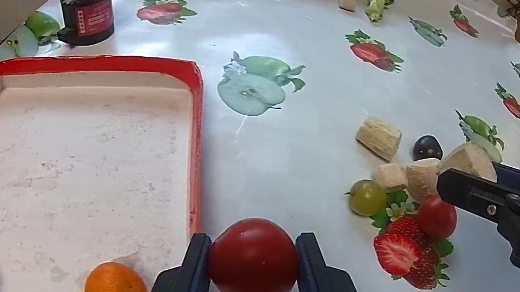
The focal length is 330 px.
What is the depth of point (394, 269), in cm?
20.4
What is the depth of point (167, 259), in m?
0.186
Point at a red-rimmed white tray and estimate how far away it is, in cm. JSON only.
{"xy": [66, 165], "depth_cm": 21.0}
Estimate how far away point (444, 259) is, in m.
0.213
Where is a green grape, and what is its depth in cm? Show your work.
Position in the image: (367, 196)
Edge pixels: (367, 179), (367, 216)
Apparent size = 216 - 179 = 37 px
Real size ≈ 2.6 cm
Depth = focal length × real size / apparent size = 330 × 2.6 / 37 = 23.2 cm
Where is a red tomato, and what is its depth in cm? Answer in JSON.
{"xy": [252, 259], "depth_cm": 10.3}
